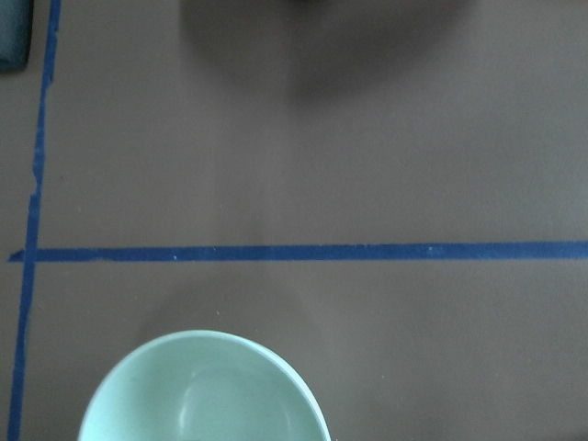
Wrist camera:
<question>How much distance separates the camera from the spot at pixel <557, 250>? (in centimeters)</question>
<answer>Estimated at 24.4 cm.</answer>
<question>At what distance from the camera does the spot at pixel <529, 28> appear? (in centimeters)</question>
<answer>Close to 26.4 cm.</answer>
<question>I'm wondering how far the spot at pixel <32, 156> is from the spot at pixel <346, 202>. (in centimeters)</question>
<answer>Close to 23.9 cm.</answer>
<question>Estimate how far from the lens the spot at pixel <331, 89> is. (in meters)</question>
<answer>The spot at pixel <331, 89> sits about 0.282 m away.</answer>
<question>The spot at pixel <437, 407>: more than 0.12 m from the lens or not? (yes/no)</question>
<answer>yes</answer>
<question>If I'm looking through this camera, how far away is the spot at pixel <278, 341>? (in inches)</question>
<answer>Its depth is about 10.5 in.</answer>
